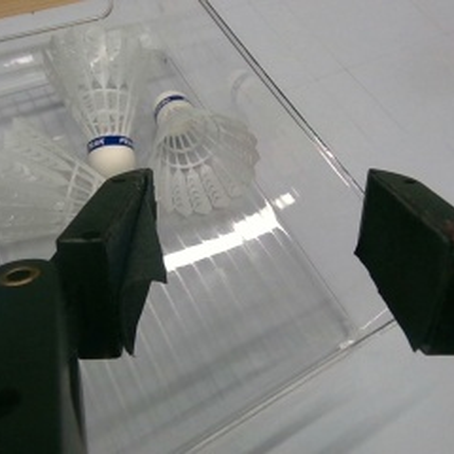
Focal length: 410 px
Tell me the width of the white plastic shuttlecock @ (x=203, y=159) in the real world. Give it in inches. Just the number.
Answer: 2.5
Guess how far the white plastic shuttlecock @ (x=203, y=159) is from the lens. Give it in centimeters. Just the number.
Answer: 25.4
